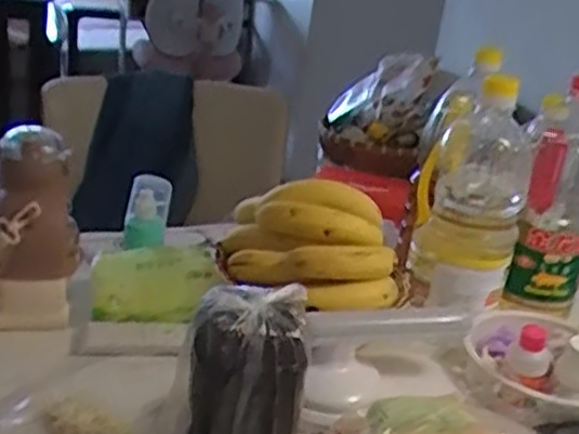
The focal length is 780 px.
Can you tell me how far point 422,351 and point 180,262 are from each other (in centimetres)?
26.2

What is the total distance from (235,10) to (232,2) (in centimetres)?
7.0

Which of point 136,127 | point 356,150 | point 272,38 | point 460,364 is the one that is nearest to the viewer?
point 460,364

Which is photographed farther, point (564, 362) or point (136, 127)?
point (136, 127)

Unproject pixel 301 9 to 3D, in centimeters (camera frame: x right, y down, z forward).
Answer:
(3.5, -60.8, 229.4)

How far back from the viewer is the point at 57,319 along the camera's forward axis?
75.8cm

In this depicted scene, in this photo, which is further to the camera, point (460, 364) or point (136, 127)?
point (136, 127)

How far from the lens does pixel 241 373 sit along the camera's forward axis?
505 mm

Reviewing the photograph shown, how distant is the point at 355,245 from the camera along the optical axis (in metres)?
0.747

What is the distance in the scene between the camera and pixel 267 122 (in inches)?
50.20

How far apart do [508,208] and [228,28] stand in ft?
5.039

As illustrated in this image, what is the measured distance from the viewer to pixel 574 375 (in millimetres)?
689

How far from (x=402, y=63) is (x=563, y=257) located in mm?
824

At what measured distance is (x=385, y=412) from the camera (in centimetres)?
62.3

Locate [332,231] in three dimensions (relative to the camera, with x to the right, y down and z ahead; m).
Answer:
(0.040, 0.013, 0.735)

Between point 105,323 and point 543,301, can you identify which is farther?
point 543,301

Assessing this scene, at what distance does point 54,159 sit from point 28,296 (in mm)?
136

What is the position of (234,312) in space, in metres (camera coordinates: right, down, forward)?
(-0.036, 0.062, 0.511)

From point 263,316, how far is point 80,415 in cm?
21.4

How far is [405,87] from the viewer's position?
1567 millimetres

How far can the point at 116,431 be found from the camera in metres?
0.625

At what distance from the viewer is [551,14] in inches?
69.34

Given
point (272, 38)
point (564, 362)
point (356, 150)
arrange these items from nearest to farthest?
point (564, 362) < point (356, 150) < point (272, 38)
